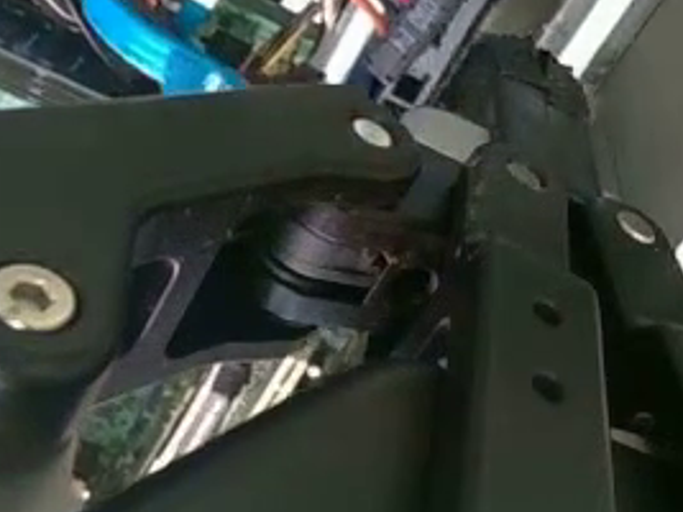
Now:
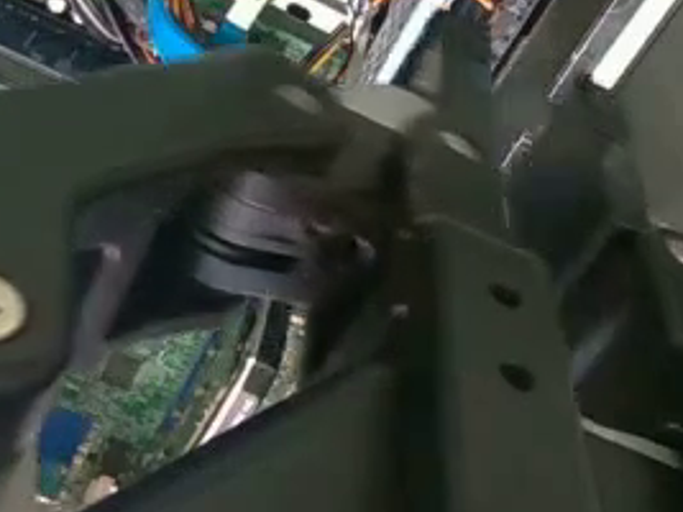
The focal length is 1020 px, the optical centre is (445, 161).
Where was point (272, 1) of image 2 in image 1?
out of view
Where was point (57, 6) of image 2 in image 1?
out of view
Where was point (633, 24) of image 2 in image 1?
out of view
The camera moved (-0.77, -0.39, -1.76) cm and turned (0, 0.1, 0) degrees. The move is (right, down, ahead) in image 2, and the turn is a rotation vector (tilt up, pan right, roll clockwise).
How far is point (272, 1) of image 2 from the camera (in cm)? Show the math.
In image 1: out of view, so can't triangulate
Depth by eye ≈ 36.3 cm
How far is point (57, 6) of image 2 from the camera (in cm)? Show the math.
In image 1: out of view, so can't triangulate
Depth by eye ≈ 34.6 cm
